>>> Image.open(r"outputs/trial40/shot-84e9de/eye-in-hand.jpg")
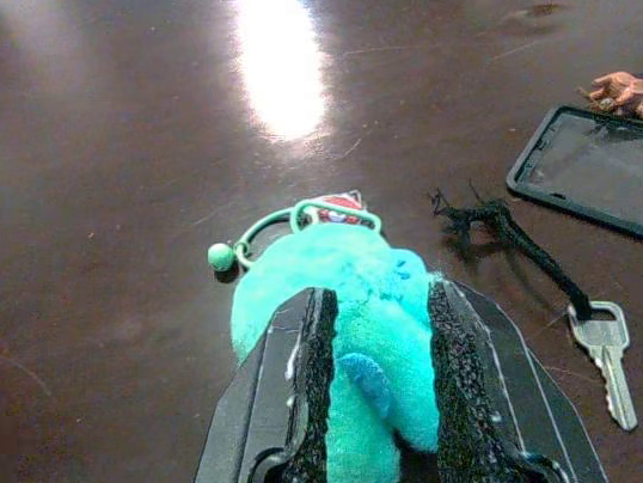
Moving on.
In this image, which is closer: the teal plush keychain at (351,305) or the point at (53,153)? The teal plush keychain at (351,305).
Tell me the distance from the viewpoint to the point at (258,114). 11.7 inches.
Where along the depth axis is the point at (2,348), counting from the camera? 8.6 inches.
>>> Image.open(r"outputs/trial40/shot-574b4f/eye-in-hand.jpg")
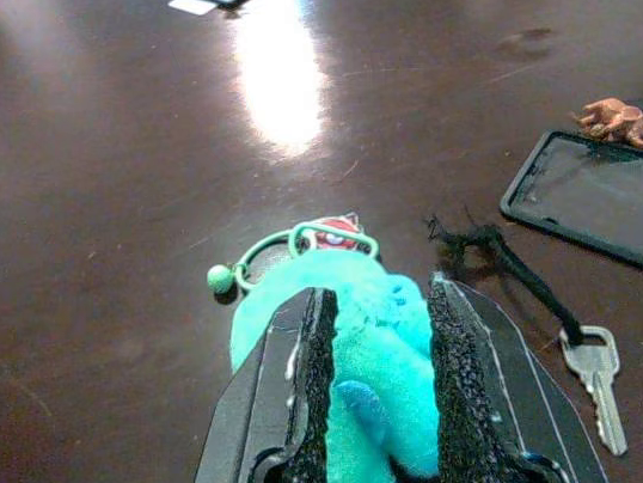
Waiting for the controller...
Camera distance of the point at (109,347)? 8.6 inches.
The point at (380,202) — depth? 9.8 inches.
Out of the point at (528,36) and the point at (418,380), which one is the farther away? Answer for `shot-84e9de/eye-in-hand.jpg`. The point at (528,36).
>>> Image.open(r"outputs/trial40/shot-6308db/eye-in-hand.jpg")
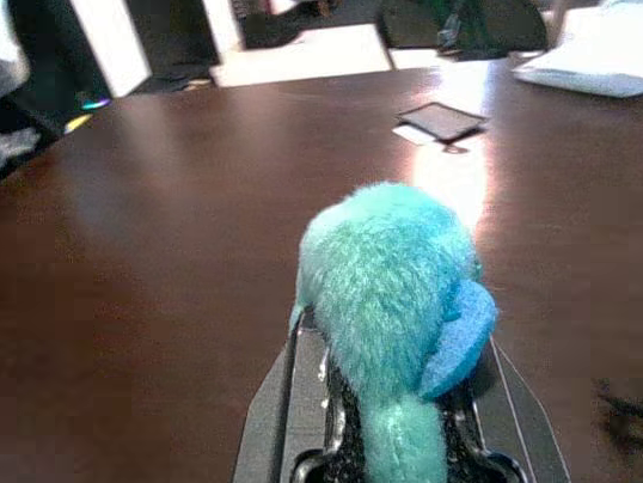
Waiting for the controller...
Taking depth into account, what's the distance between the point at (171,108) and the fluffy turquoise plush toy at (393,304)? 29.5 inches.
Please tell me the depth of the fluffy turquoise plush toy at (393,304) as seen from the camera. 2.8 inches.
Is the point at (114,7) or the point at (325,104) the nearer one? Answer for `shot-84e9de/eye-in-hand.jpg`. The point at (325,104).
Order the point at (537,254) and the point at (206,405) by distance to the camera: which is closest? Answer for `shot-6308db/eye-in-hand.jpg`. The point at (206,405).
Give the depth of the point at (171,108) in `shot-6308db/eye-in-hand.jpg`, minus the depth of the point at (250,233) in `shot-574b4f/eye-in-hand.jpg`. 19.6 inches.
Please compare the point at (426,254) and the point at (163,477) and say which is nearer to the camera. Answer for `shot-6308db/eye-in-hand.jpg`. The point at (426,254).
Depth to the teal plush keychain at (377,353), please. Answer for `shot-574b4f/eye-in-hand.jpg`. 5.5 inches.
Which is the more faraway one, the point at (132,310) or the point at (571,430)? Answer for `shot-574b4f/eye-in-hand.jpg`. The point at (132,310).
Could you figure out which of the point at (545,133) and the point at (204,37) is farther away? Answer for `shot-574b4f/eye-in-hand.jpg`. The point at (204,37).
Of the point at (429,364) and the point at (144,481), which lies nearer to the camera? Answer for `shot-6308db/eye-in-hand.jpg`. The point at (429,364).
